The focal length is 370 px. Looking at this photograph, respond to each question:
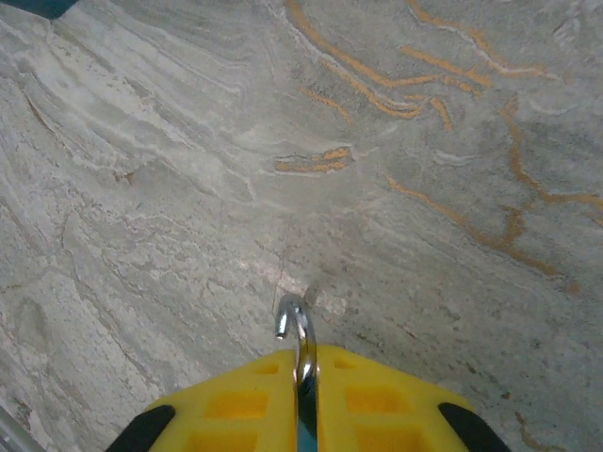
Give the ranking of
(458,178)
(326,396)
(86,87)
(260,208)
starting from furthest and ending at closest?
1. (86,87)
2. (260,208)
3. (458,178)
4. (326,396)

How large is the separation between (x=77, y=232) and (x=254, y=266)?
0.308ft

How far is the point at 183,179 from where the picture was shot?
0.417ft

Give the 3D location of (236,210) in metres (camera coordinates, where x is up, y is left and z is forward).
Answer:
(0.005, 0.021, 0.118)

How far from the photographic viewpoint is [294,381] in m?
0.073

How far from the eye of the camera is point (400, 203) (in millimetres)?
94

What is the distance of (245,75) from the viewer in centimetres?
11.0

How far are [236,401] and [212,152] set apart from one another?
77mm

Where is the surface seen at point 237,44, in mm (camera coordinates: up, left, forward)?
(54, 19, 109)

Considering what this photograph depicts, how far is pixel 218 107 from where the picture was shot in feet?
0.380

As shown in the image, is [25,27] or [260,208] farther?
[25,27]

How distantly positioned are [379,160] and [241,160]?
4.4 centimetres

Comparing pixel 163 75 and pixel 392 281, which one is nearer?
pixel 392 281

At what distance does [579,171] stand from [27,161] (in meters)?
0.210

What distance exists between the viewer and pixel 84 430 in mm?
181

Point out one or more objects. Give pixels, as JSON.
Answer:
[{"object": "padlock", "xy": [300, 325]}]

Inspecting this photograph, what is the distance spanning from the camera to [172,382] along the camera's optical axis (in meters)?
0.145

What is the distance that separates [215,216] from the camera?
12.3 cm
